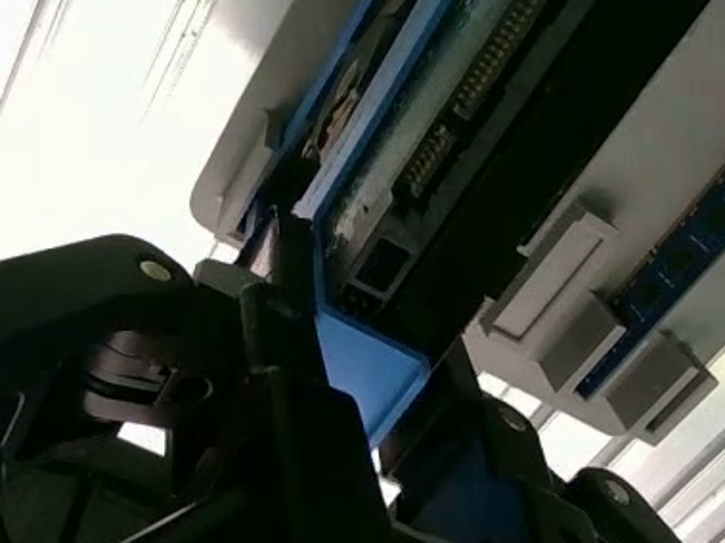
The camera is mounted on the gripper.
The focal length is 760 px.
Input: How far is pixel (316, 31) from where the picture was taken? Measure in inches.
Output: 9.9 inches
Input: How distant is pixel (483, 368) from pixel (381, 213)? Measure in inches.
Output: 7.9 inches
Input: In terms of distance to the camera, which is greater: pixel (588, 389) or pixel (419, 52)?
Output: pixel (588, 389)
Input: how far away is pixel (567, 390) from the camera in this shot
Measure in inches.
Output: 11.3 inches
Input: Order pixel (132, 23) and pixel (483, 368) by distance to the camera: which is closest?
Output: pixel (132, 23)
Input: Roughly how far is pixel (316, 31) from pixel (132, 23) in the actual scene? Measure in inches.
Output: 2.3 inches
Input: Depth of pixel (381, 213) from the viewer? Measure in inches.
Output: 4.6 inches
